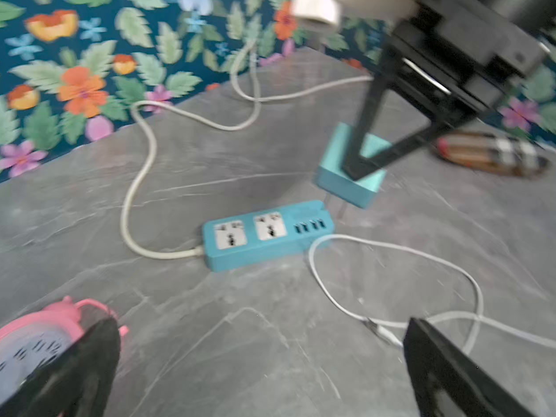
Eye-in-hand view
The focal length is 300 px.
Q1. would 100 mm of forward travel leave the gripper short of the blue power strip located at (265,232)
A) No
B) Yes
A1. B

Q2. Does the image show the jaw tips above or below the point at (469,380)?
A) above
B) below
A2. A

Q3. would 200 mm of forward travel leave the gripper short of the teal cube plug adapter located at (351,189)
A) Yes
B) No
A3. B

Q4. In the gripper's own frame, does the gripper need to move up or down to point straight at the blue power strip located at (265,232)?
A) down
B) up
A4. A

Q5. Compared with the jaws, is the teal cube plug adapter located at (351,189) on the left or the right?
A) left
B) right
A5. B

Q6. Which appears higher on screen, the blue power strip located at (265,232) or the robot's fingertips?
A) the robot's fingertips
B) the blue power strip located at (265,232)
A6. B

